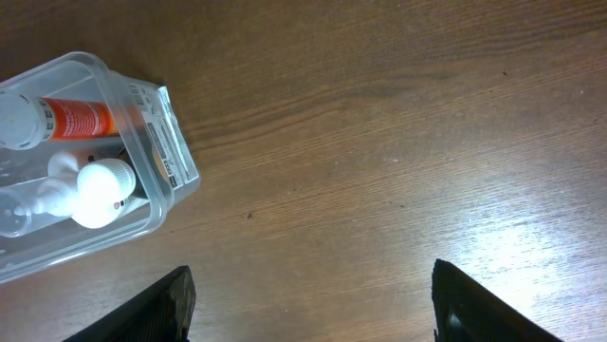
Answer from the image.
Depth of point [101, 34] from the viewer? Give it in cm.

30.2 cm.

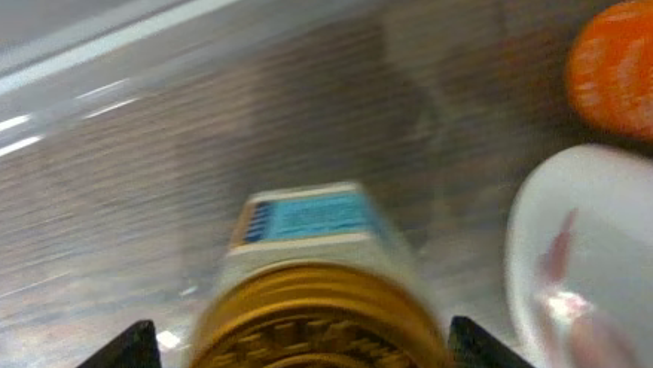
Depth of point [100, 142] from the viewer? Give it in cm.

10.9 cm.

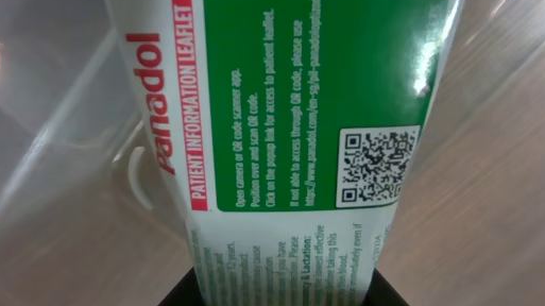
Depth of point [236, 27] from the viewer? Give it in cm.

5.0 cm.

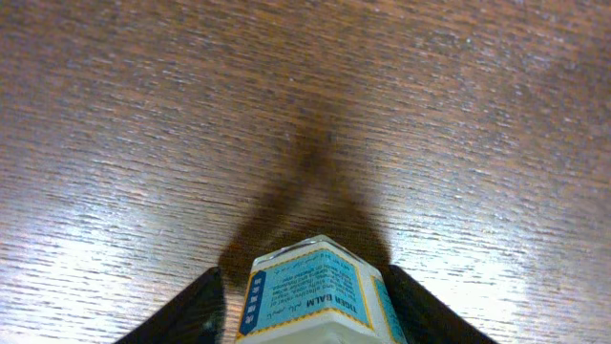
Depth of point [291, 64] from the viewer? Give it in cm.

8.0 cm.

